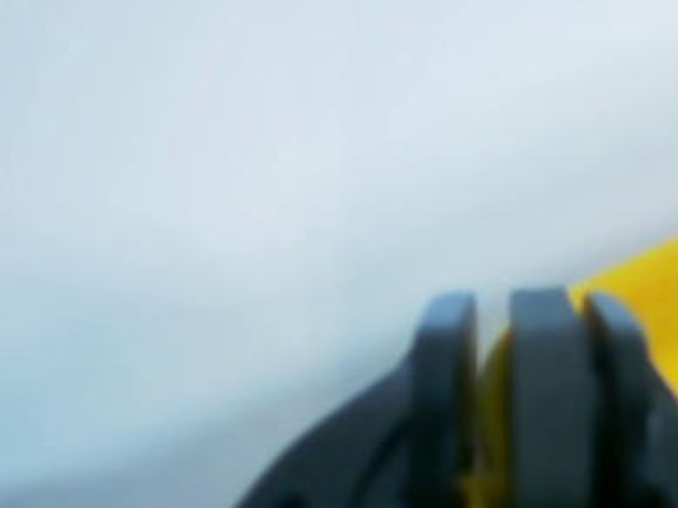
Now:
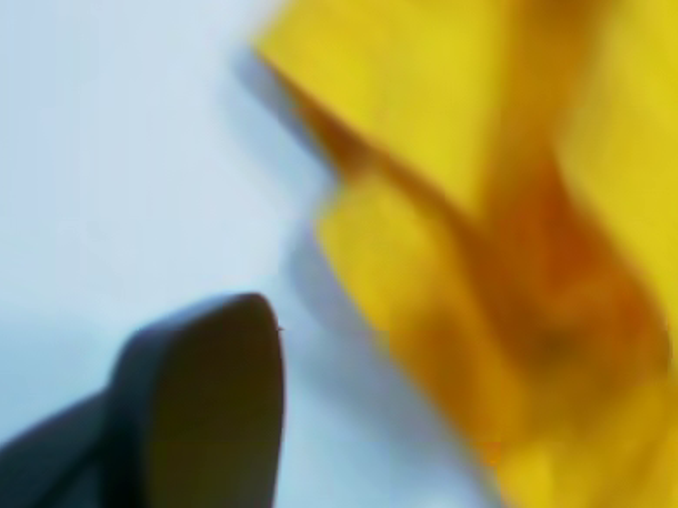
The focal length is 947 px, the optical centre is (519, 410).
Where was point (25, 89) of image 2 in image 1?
out of view
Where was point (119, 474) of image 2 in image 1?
on the gripper
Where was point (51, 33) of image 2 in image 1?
out of view
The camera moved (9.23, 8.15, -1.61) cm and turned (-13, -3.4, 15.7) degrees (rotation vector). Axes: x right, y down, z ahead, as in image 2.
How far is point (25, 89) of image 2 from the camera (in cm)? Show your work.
Same point in image 1: out of view, so can't triangulate
Depth by eye ≈ 22.0 cm
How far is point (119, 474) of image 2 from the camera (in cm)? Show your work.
Same point in image 1: it moves with the camera, so can't triangulate
Depth by eye ≈ 8.1 cm
